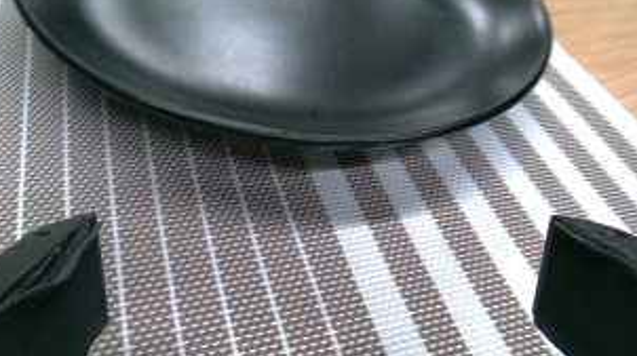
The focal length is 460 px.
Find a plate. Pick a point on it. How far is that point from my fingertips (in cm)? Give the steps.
Where the fingertips would meet: pixel (316, 236), depth ~ 11.4 cm
Plate: pixel (285, 28), depth ~ 19.7 cm
Ahead = object depth - fingertip depth = 19.7 - 11.4 = 8.3 cm
Right of the fingertips ~ -0.6 cm
Down from the fingertips ~ -8.4 cm
Distance = sqrt(ahead**2 + right**2 + down**2) = sqrt(8.3**2 + (-0.6)**2 + (-8.4)**2) = 11.8 cm
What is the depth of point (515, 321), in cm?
12.9
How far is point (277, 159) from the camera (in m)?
0.16
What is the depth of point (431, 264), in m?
0.14
